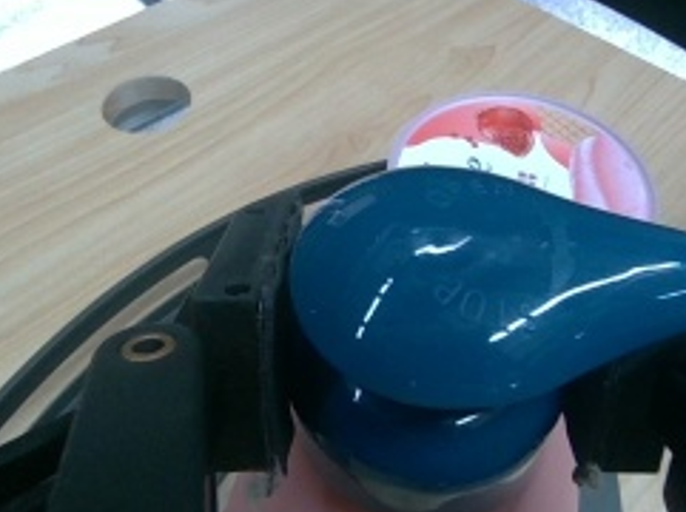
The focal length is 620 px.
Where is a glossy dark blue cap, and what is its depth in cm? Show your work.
Pixel: (476, 288)
Opposite edges: (294, 251), (653, 340)
Size in pixels = sqrt((653 - 294)^2 + (340 - 251)^2) = 370 px
True size ≈ 4.7 cm
Distance = focal length * true size / size in pixels = 620 * 4.7 / 370 = 7.9 cm
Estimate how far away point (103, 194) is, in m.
0.308
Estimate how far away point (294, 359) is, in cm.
8.8
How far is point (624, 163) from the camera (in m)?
0.227
